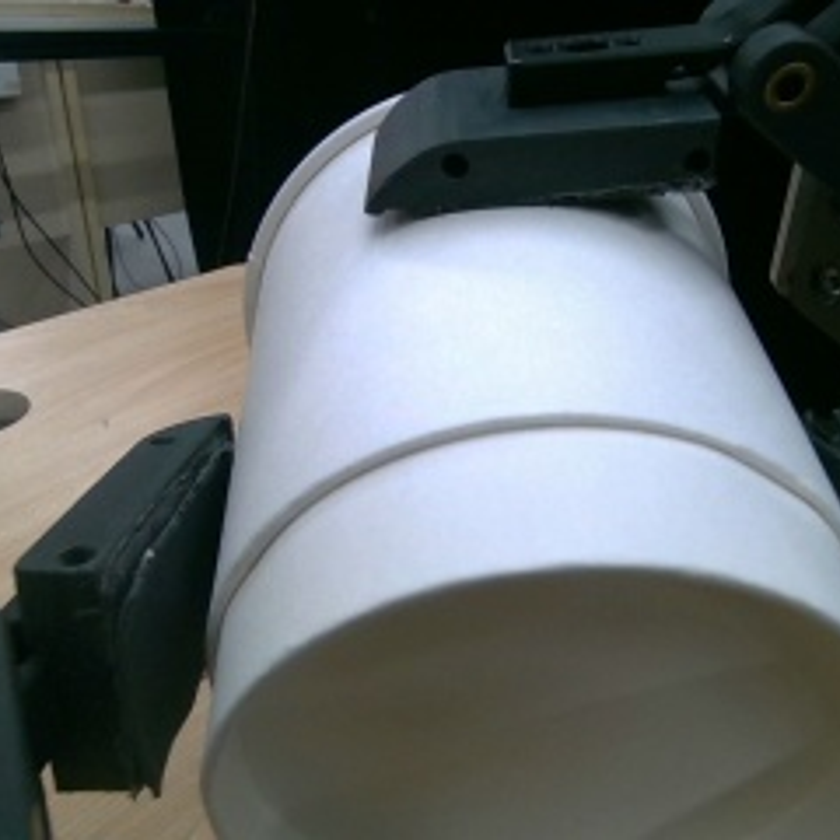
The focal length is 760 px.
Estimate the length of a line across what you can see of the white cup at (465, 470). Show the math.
Physical size: about 5.3 cm
Edges: (236, 470), (820, 470)
Apparent size = 820 - 236 = 584 px
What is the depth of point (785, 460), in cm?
6.2
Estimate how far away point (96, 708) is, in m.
0.070
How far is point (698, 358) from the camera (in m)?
0.067
